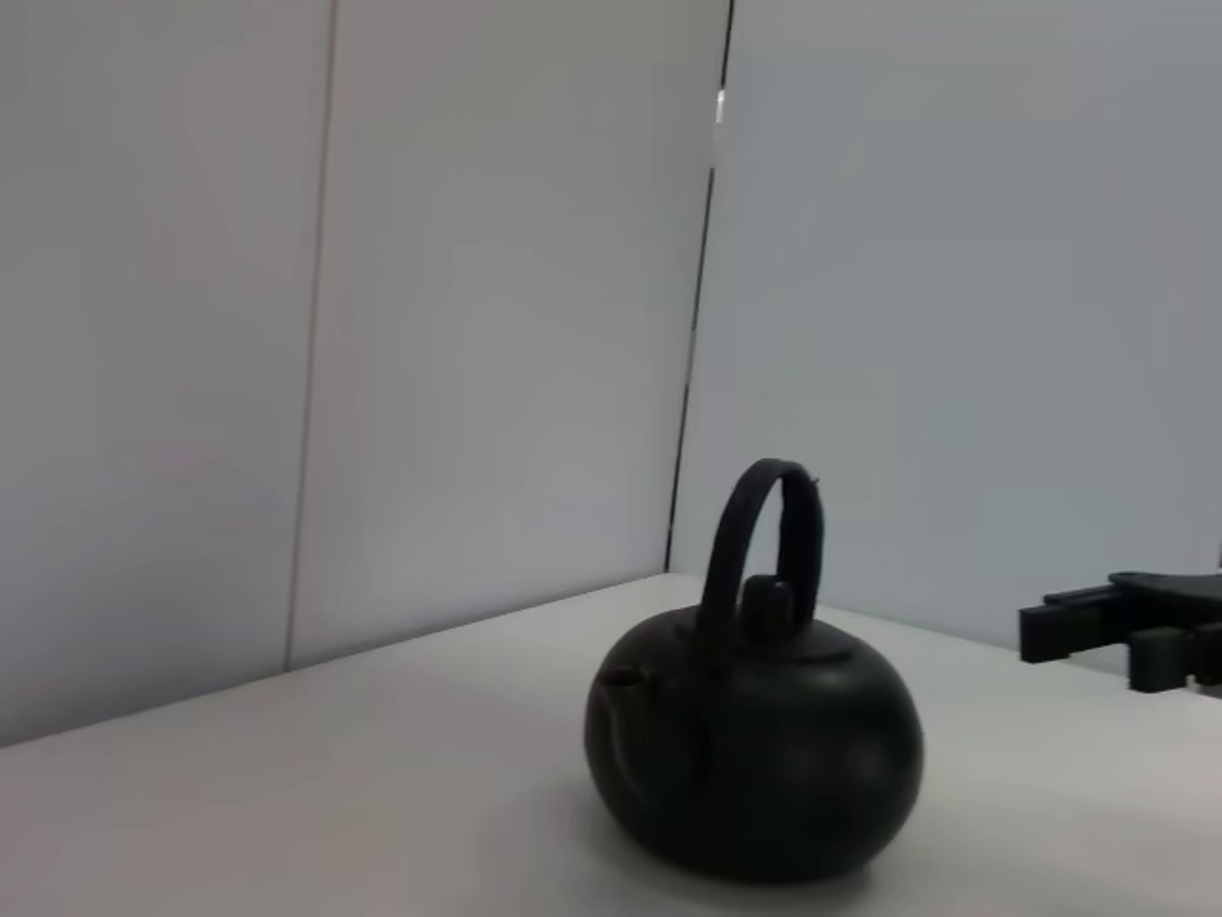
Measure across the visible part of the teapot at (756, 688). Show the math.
Real span ≈ 11.8 cm
Edge pixels: (589, 763), (861, 641)
Apparent span = √((861 − 589)² + (763 − 641)²) = 298 px
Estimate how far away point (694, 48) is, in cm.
89.0
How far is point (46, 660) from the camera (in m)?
0.521
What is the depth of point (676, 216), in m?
0.905
